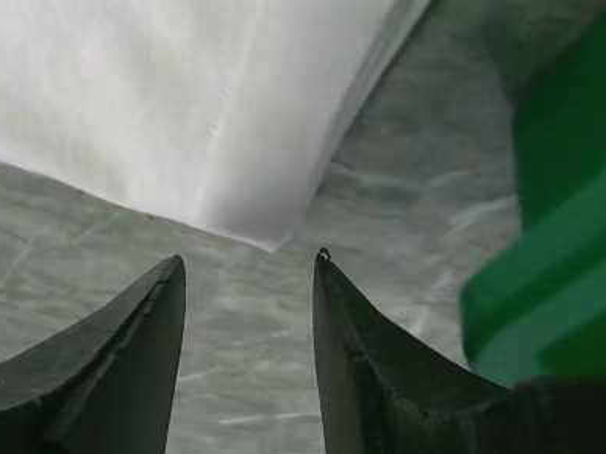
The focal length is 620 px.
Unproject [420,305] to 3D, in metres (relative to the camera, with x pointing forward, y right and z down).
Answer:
(0.204, 0.038, 0.025)

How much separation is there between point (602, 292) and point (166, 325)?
0.078m

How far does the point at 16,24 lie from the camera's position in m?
0.133

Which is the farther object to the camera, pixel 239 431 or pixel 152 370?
pixel 239 431

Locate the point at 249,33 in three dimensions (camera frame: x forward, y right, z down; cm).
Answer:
(13.0, -1.2, -4.2)

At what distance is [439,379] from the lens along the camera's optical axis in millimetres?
80

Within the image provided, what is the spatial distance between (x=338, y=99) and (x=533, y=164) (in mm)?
45

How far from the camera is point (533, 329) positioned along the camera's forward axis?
0.310 feet

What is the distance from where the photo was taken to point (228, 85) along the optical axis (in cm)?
14.1

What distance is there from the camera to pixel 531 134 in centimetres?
12.6

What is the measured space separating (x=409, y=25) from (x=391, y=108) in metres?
0.022

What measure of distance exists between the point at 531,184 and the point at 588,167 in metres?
0.016

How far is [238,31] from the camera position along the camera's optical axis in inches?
5.11

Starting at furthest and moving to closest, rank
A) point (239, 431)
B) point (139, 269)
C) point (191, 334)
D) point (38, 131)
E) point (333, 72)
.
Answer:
point (239, 431) > point (191, 334) > point (139, 269) > point (38, 131) > point (333, 72)

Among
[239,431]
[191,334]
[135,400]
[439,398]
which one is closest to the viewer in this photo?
[439,398]

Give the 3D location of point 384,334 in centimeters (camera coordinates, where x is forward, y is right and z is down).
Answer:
(9.8, 1.3, 1.7)

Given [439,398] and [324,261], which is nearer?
[439,398]

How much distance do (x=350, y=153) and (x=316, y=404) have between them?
0.151m

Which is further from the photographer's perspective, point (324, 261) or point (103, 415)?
point (324, 261)

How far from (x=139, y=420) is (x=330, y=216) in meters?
0.088

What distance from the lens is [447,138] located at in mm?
148

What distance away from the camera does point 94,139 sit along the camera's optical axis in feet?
0.520

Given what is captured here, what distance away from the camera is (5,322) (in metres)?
0.244
